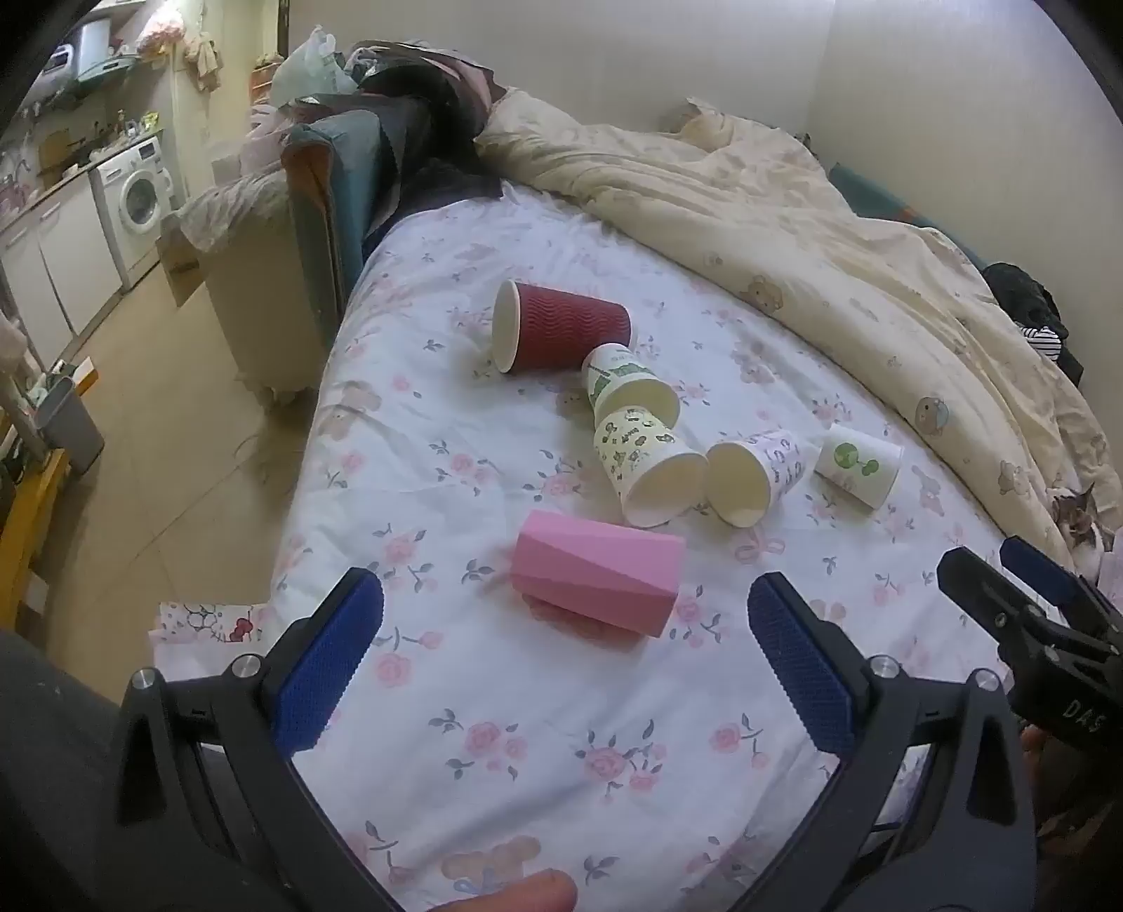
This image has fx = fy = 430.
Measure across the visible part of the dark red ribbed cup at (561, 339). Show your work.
Actual size ~ 7.2 cm
Endpoints: (561, 291), (561, 369)
Size in pixels = 369 - 291 = 78 px
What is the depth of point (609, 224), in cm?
68.8
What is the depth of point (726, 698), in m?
0.230
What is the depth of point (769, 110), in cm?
114.3
